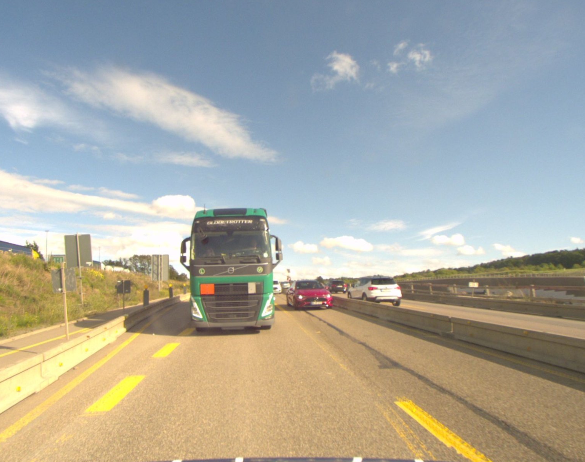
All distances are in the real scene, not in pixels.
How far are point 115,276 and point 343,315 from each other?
1207 inches

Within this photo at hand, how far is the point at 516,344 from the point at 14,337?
12221mm

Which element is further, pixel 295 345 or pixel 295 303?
pixel 295 303

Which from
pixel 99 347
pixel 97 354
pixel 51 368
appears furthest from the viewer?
pixel 99 347

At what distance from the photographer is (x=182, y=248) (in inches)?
382

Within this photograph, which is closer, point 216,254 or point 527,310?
point 216,254

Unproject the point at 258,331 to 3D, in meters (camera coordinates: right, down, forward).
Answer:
(-1.14, 3.20, 10.88)

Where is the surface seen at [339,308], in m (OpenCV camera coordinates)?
(2.32, 4.00, 18.19)

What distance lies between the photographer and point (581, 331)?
435 inches

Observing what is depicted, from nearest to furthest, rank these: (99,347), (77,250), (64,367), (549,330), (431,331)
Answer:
(64,367) → (99,347) → (431,331) → (549,330) → (77,250)

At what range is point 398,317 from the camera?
11526 millimetres

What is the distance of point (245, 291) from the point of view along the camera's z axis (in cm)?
940

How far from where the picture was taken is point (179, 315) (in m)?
16.3

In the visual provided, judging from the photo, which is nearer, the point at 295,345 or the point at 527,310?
the point at 295,345

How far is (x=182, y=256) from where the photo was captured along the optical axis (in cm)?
965

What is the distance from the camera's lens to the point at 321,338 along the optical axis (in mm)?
9446

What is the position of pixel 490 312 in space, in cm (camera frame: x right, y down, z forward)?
(871, 378, 1694)

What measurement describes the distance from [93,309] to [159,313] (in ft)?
11.6

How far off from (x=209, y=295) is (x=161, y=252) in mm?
31650

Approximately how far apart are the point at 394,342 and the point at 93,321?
12307 millimetres

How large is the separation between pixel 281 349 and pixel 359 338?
2403 millimetres

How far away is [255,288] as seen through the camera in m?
9.97

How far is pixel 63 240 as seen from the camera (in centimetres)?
1543
